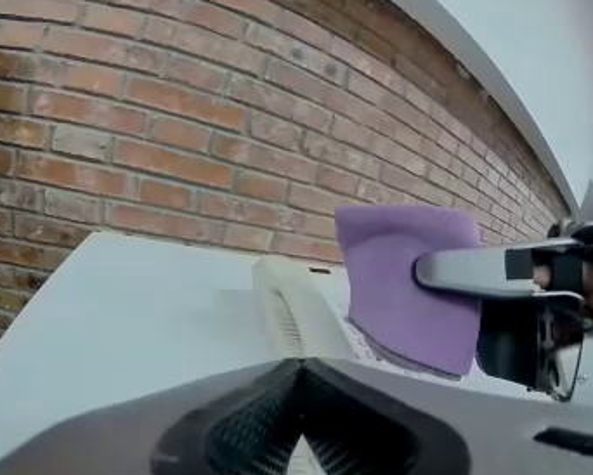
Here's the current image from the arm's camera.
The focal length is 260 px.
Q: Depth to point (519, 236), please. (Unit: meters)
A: about 1.204 meters
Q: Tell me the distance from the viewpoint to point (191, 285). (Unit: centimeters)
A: about 38.0 centimeters
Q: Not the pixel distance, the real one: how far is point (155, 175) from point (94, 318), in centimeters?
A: about 30.7 centimeters
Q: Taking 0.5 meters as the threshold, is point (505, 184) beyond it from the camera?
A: yes
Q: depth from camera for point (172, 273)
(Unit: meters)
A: about 0.397 meters
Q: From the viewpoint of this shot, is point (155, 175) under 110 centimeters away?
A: yes
